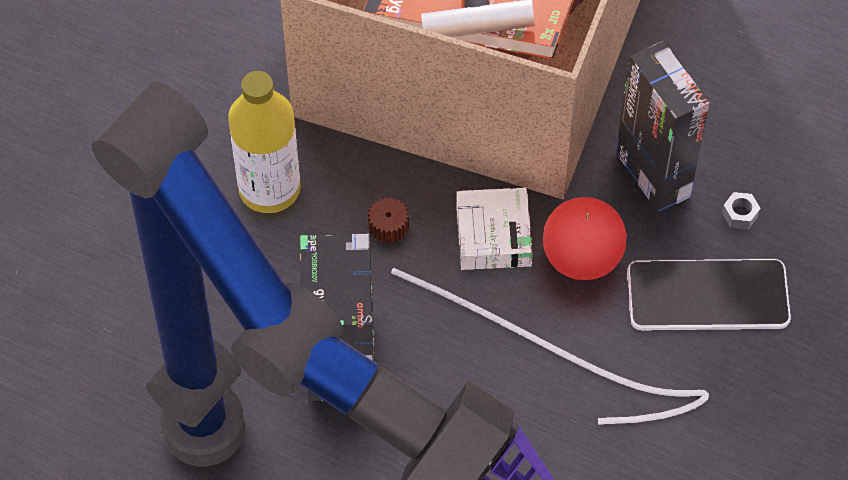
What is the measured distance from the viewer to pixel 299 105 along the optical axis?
2295 mm

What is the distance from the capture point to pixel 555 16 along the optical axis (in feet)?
7.266

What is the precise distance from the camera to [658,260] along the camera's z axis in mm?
2225

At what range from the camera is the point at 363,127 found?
90.05 inches

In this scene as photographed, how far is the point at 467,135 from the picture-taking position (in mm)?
2229

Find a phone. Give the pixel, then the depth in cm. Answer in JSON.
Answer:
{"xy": [708, 294], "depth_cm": 220.4}

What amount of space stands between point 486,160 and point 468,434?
61.1cm

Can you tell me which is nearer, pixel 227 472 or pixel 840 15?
pixel 227 472

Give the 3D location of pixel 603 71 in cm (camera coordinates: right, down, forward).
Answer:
(18.4, -17.3, 226.8)

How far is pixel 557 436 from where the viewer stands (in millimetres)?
2136

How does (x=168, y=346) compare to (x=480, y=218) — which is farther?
(x=480, y=218)

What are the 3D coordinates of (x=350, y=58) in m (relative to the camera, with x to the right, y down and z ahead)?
(-0.073, -0.179, 2.184)

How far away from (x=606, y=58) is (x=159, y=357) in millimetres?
545

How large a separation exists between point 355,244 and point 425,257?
187mm

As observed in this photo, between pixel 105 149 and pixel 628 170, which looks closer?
pixel 105 149

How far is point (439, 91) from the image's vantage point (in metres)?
2.178

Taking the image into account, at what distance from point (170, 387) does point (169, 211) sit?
14.45 inches

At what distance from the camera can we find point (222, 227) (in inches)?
65.95
